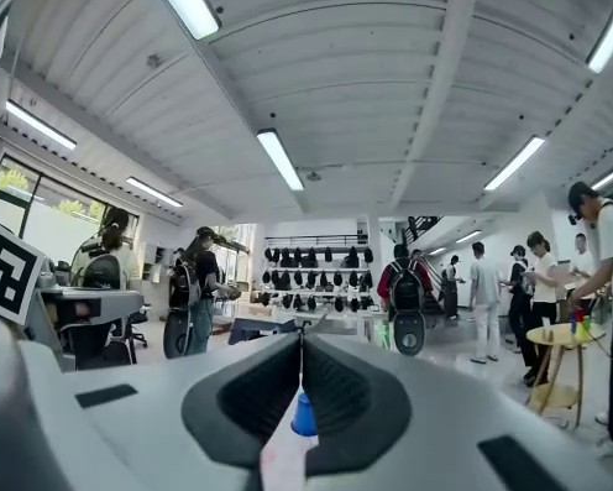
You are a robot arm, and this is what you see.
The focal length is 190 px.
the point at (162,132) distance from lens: 185 cm
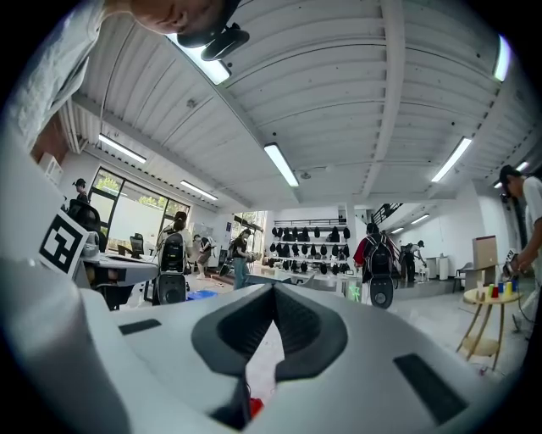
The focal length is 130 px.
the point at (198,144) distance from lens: 204 cm
